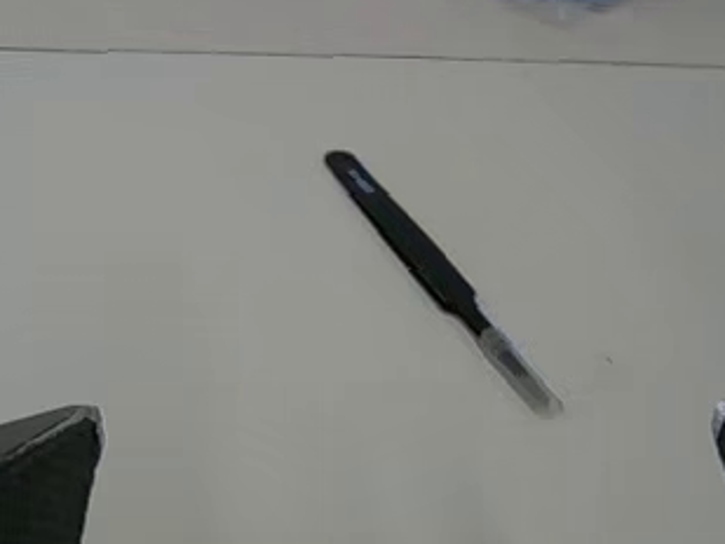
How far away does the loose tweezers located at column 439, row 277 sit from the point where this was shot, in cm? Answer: 22.2 cm
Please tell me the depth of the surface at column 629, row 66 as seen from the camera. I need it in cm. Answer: 35.5 cm
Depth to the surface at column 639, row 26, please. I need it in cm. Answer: 38.5 cm
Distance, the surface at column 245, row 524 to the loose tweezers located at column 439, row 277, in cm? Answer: 8.4 cm
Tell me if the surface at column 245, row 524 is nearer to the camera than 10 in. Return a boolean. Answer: true
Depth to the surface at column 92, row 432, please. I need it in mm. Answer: 100 mm
